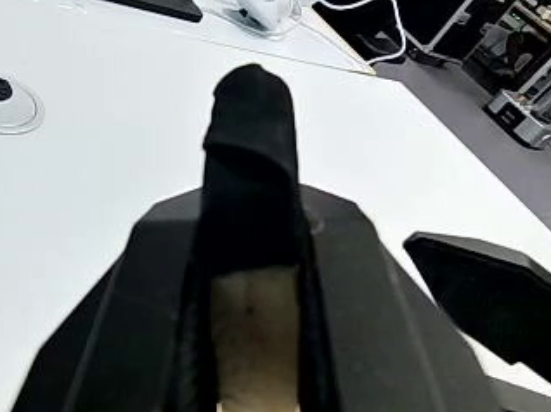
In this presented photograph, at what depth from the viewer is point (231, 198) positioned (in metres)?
0.071

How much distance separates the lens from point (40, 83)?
34.6cm

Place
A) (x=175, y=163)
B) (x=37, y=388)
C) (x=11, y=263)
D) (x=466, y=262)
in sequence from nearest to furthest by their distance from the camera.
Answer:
(x=37, y=388) → (x=466, y=262) → (x=11, y=263) → (x=175, y=163)

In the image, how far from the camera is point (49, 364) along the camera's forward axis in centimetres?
6.2

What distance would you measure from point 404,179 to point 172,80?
26.4 centimetres

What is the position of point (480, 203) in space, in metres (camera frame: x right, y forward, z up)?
(0.237, 0.620, 0.004)

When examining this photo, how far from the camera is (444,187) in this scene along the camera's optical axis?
0.598 meters

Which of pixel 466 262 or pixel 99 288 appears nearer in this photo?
pixel 99 288

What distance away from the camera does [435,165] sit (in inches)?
25.00

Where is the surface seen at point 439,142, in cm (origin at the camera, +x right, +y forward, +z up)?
(21.5, 69.6, 8.4)

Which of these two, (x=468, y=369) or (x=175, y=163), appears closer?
(x=468, y=369)

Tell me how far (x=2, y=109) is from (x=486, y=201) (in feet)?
1.731

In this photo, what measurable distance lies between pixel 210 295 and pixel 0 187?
0.238 meters

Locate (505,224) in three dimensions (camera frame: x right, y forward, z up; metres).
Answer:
(0.259, 0.611, -0.019)

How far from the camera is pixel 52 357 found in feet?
0.207

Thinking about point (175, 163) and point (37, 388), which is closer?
point (37, 388)

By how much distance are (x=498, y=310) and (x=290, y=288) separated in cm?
11.4

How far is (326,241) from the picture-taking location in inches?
2.96

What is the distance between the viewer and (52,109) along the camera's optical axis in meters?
0.333

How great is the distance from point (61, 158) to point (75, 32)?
161 millimetres

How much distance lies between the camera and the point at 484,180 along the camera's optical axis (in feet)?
2.222

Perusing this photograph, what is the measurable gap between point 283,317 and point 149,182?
10.79 inches

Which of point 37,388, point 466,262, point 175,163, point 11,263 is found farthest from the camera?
point 175,163
